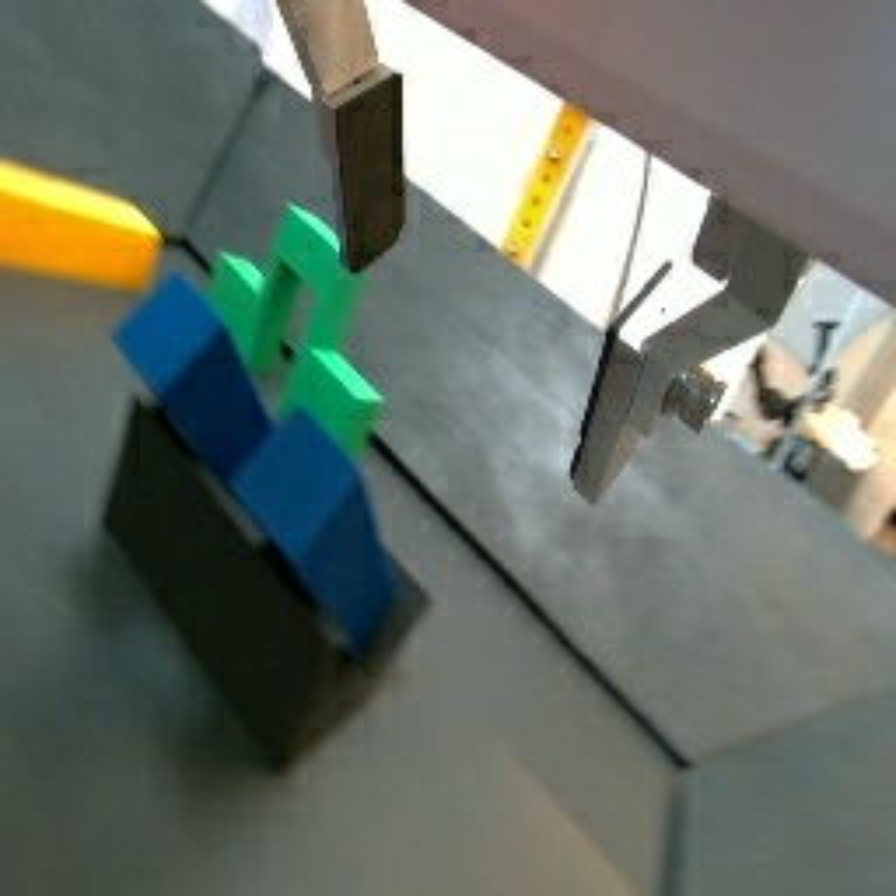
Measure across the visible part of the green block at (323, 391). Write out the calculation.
Real size: about 6.4 cm
Endpoints: (293, 373), (373, 422)
Apparent size = sqrt((373 - 293)^2 + (422 - 373)^2) = 94 px
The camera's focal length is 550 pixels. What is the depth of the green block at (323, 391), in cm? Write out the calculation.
Distance from the camera = focal length * real size / apparent size = 550 * 6.4 / 94 = 37.4 cm
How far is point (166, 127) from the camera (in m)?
0.52
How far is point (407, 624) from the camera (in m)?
0.25
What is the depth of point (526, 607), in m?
0.40
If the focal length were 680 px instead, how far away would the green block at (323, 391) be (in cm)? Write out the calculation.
Distance from the camera = focal length * real size / apparent size = 680 * 6.4 / 94 = 46.3 cm
